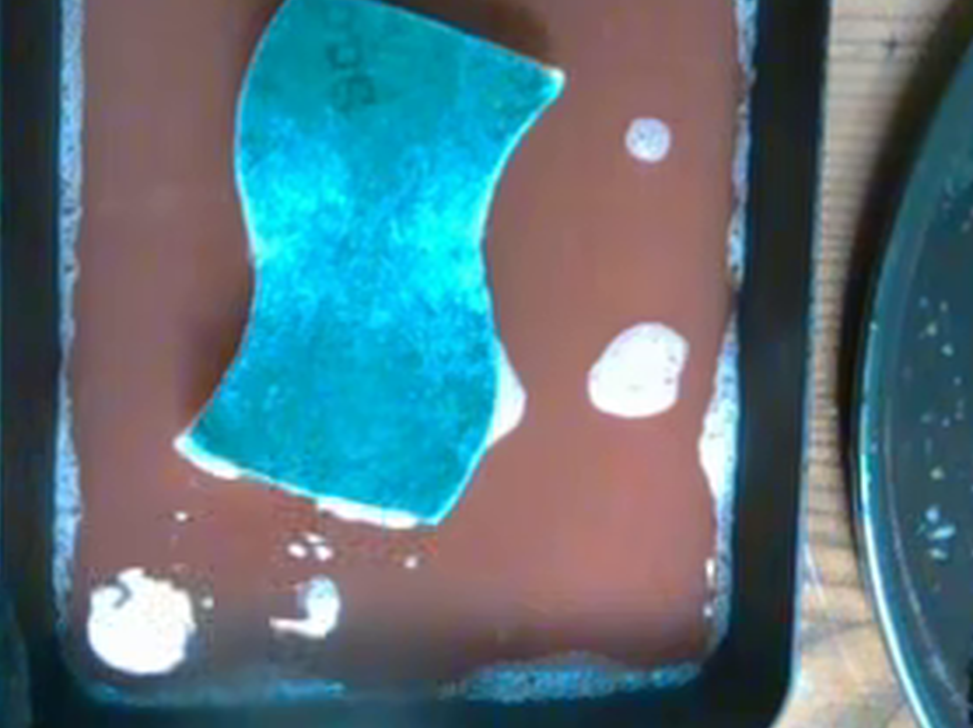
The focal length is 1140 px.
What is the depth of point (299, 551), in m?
0.293
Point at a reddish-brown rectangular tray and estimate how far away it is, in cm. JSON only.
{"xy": [36, 141], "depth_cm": 27.0}
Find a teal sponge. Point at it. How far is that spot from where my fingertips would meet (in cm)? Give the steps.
Where the fingertips would meet: at (488, 650), depth ~ 9.5 cm
Teal sponge: at (372, 246), depth ~ 26.3 cm
Ahead = object depth - fingertip depth = 26.3 - 9.5 = 16.8 cm
Right of the fingertips ~ -2.8 cm
Down from the fingertips ~ -3.4 cm
Straight-line distance = sqrt(ahead**2 + right**2 + down**2) = sqrt(16.8**2 + (-2.8)**2 + (-3.4)**2) = 17.4 cm
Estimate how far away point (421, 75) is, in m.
0.261
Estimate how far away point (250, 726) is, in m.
0.292
